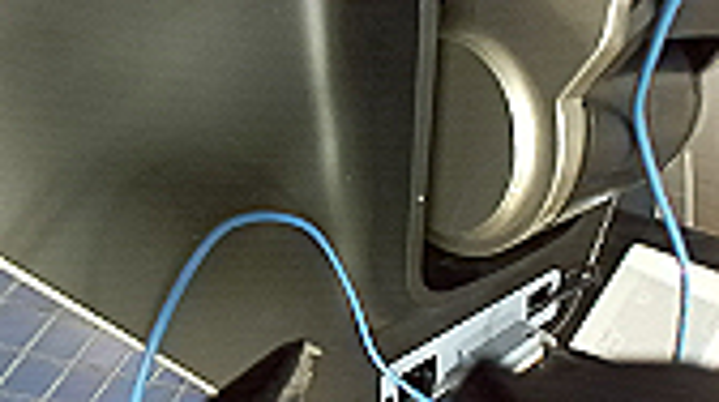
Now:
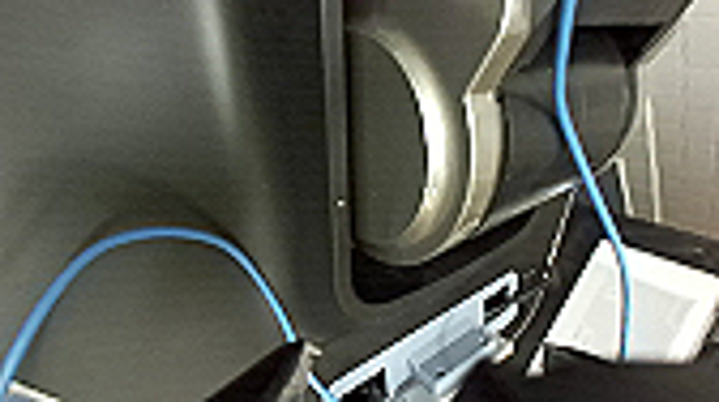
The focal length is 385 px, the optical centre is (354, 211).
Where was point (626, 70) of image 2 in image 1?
[693, 79]
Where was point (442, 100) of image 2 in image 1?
[533, 104]
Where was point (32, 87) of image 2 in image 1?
[169, 83]
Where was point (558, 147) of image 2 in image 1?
[629, 150]
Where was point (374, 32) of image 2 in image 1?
[468, 39]
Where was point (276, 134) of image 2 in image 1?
[362, 130]
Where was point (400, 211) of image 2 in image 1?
[480, 205]
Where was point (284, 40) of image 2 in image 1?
[380, 44]
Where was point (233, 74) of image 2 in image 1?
[328, 74]
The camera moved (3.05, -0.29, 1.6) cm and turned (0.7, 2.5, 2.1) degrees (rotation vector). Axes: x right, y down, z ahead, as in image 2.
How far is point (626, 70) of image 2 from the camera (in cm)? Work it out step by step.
Match in image 1: (693, 79)
Lens distortion: small
Without the rotation = (693, 79) rotated by (-0.7, -2.5, -2.1) degrees = (658, 77)
Disparity in x = 658 - 626 = 32 px
Pixels from centre = 658 - 354 = 304 px
Depth = (focal length * move right - pixels from centre * move ahead) / disparity = (385 * 3.05 - 304 * 1.6) / 32 = (1174.25 - 486.4) / 32 = 687.85 / 32 = 21.5 cm
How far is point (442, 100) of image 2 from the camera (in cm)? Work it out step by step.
Match in image 1: (533, 104)
Lens distortion: small
Without the rotation = (533, 104) rotated by (-0.7, -2.5, -2.1) degrees = (509, 105)
Disparity in x = 509 - 442 = 67 px
Pixels from centre = 509 - 354 = 155 px
Depth = (focal length * move right - pixels from centre * move ahead) / disparity = (385 * 3.05 - 155 * 1.6) / 67 = (1174.25 - 248) / 67 = 926.25 / 67 = 13.8 cm
